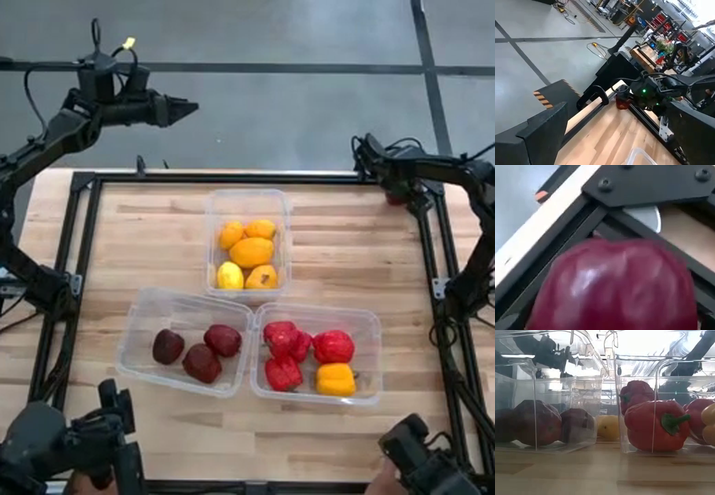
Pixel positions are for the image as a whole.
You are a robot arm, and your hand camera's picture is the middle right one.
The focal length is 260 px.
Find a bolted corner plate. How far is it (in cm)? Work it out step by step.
Location: (653, 172)
Edges: (594, 174), (712, 165)
Apparent size = sqrt((712 - 594)^2 + (174 - 165)^2) = 118 px
Actual size ≈ 7.7 cm
Distance = focal length * actual size / apparent size = 260 * 7.7 / 118 = 17.0 cm
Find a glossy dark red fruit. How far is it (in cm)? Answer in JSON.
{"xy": [612, 327], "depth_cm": 9.0}
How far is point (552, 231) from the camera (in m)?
0.156
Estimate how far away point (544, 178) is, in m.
1.239
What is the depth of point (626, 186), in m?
0.160
